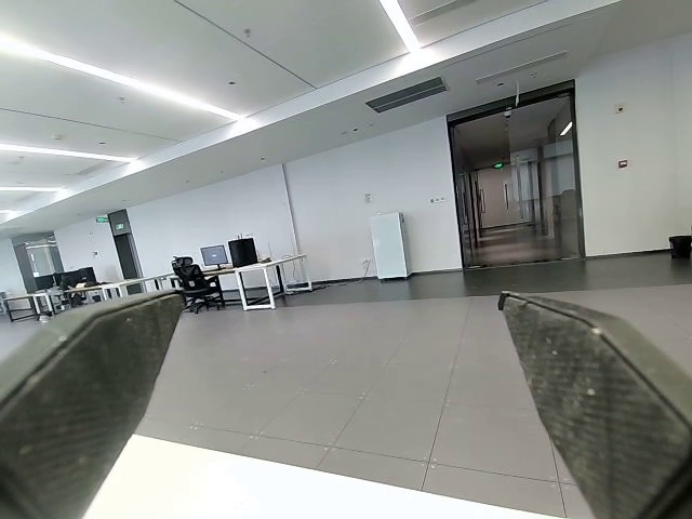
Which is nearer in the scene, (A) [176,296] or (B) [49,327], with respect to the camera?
(B) [49,327]

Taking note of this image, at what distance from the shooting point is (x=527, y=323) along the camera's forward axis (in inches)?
3.20

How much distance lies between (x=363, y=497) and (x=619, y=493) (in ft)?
1.409

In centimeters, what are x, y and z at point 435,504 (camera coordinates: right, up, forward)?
(10.6, -26.3, 38.3)

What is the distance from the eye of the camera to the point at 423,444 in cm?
157.4

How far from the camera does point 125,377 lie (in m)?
0.069

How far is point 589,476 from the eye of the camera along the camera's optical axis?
0.201ft

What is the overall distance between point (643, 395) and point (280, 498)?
0.486 meters

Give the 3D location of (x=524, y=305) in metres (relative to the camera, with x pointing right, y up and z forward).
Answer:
(0.045, -0.007, 0.082)

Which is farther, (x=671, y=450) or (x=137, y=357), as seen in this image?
(x=137, y=357)

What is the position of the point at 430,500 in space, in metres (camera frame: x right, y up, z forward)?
(0.103, -0.262, 0.390)

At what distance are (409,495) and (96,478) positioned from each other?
1.411ft

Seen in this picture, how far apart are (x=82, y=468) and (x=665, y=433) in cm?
9.4

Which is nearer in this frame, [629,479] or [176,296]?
[629,479]

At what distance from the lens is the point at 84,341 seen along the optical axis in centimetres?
5.9

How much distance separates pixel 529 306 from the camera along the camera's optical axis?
0.081 meters

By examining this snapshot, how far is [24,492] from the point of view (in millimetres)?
47

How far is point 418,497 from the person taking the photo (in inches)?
15.59

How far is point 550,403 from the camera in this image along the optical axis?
0.073m

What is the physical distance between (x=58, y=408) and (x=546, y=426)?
3.78 inches

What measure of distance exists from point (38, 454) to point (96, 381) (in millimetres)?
14
